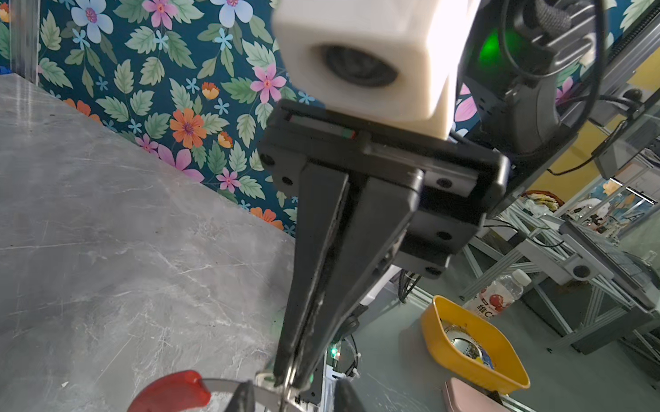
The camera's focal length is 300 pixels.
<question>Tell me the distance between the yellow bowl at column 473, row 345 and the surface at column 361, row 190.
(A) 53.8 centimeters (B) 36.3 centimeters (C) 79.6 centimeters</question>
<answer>C</answer>
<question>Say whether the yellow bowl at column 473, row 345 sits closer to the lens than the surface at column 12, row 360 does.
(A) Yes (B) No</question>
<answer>B</answer>
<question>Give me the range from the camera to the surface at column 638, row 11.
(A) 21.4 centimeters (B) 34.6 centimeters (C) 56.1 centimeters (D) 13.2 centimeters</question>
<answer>C</answer>
